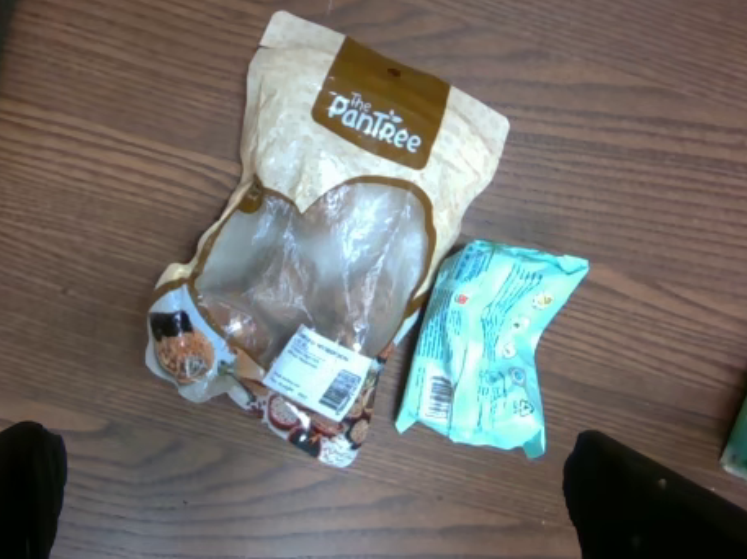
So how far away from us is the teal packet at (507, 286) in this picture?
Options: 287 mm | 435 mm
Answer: 287 mm
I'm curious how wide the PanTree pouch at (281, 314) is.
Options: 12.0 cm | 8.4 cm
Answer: 12.0 cm
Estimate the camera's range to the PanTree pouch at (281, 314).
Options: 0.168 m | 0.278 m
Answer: 0.278 m
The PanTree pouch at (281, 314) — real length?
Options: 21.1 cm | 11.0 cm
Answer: 21.1 cm
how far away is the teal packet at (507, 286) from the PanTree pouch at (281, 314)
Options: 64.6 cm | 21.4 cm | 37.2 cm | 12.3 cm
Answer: 12.3 cm
